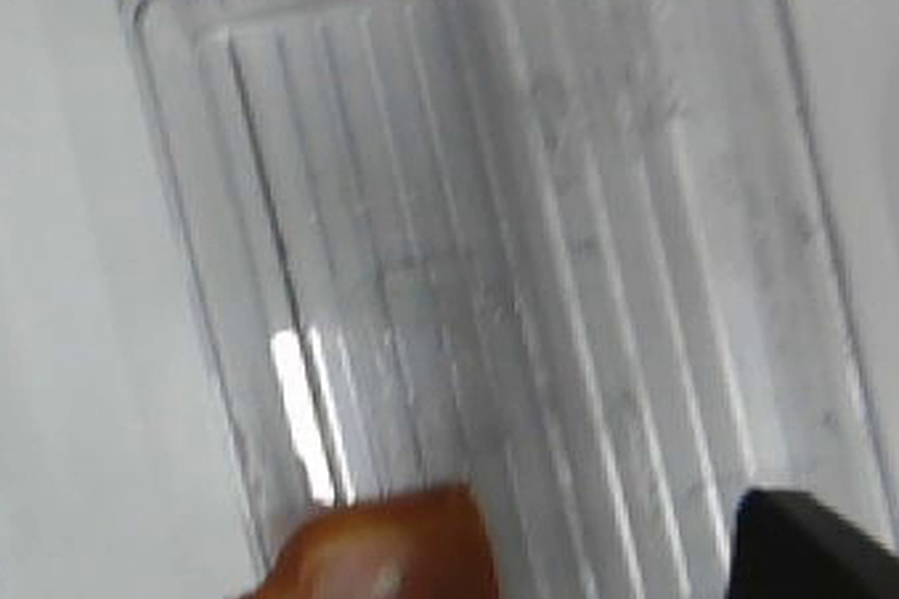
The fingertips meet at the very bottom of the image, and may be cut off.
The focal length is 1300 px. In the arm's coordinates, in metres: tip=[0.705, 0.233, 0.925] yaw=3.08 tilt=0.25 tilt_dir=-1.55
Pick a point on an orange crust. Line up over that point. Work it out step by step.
Orange crust: at (383, 587)
Going straight down, the gripper lands at: (346, 287)
Offset right in the image ≈ 0.010 m
Offset up in the image ≈ -0.071 m
Image right, in the arm's axes = (cos(yaw), sin(yaw)) = (cos(3.08), sin(3.08)) = (-0.998, 0.062)
Image up, in the arm's axes = (-sin(yaw), cos(yaw)) = (-0.062, -0.998)
Move = offset right * image right + offset up * image up = 0.010 * (-0.998, 0.062) + (-0.071) * (-0.062, -0.998) = (-0.006, 0.071) m
New position = tip + move = (0.705, 0.233) + (-0.006, 0.071) = (0.699, 0.304) m
Distance to move = sqrt((-0.006)^2 + 0.071^2) = 0.071 m
Already lined up (within 0.02 m)? 0.071 >= 0.02, so no
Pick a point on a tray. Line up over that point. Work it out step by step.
Tray: at (483, 141)
Going straight down, the gripper lands at: (346, 287)
Offset right in the image ≈ 0.033 m
Offset up in the image ≈ 0.036 m
Image right, in the arm's axes = (cos(yaw), sin(yaw)) = (cos(3.08), sin(3.08)) = (-0.998, 0.062)
Image up, in the arm's axes = (-sin(yaw), cos(yaw)) = (-0.062, -0.998)
Move = offset right * image right + offset up * image up = 0.033 * (-0.998, 0.062) + 0.036 * (-0.062, -0.998) = (-0.035, -0.034) m
New position = tip + move = (0.705, 0.233) + (-0.035, -0.034) = (0.670, 0.199) m
Distance to move = sqrt((-0.035)^2 + (-0.034)^2) = 0.049 m
Already lined up (within 0.02 m)? 0.049 >= 0.02, so no
